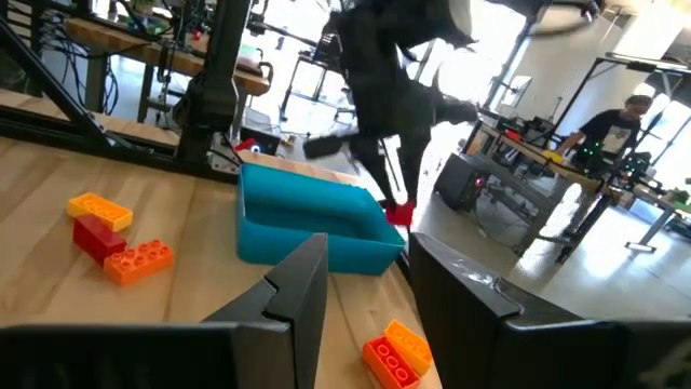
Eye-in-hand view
gripper opening for the orange-red block at pixel <131, 265>	3.4 cm
the yellow block at pixel <87, 204> camera distance	43.2 cm
depth reading for the blue tray	64.5 cm
